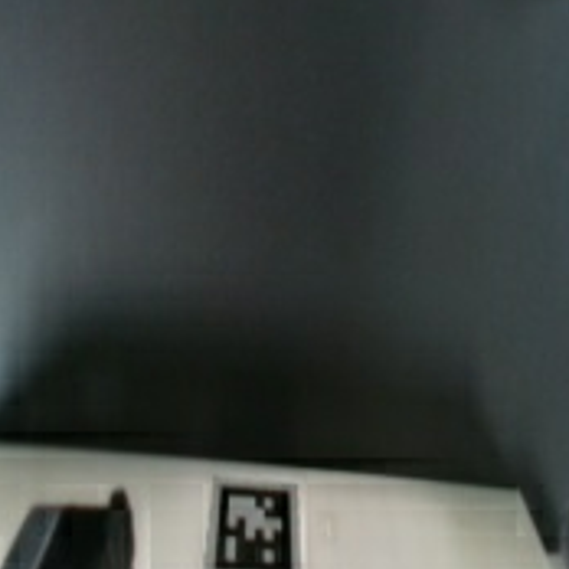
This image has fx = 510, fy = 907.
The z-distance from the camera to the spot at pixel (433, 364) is 15.2 cm.
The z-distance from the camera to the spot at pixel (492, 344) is 15.2 cm.
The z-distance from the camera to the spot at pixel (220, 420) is 15.3 cm.
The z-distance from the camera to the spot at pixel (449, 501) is 15.5 cm.
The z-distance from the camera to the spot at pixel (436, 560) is 14.0 cm.
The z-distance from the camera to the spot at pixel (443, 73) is 13.5 cm.
